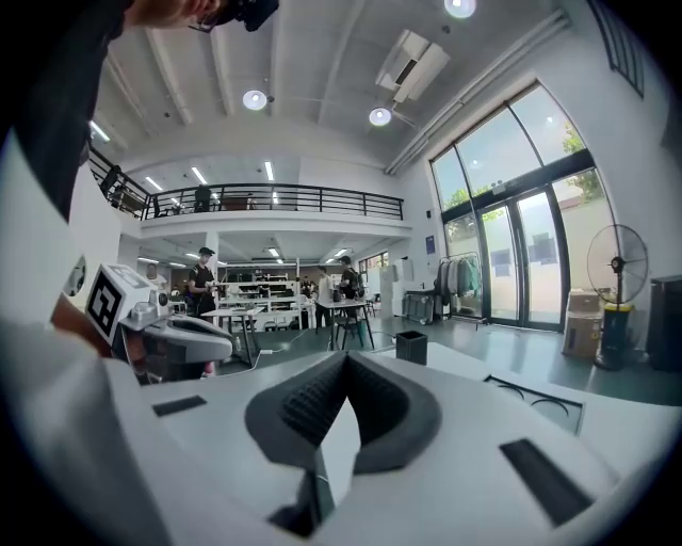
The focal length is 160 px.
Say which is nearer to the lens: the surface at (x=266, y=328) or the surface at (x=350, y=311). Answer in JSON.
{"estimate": "surface at (x=350, y=311)"}
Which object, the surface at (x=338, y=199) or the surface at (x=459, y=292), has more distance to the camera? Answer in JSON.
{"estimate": "surface at (x=338, y=199)"}
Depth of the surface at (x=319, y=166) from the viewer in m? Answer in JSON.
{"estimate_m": 4.43}
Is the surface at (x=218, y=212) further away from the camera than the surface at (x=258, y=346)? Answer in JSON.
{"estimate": true}
